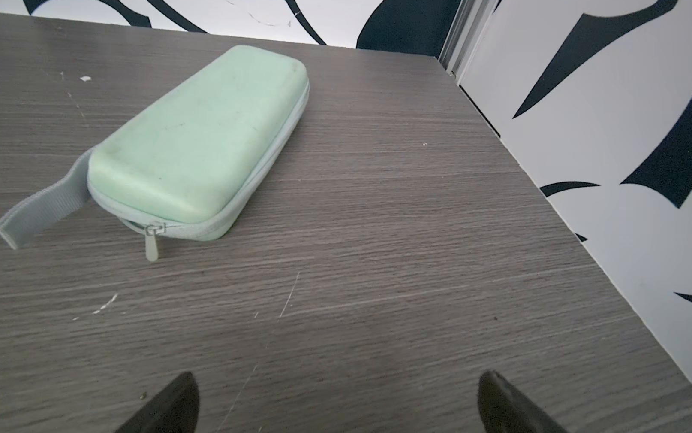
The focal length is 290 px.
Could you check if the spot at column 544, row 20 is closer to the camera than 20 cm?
No.

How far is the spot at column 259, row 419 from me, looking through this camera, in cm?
12.6 cm.

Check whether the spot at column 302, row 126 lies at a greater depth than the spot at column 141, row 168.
Yes.

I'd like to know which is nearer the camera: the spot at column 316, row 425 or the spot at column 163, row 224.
The spot at column 316, row 425.

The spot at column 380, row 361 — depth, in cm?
14.9 cm.

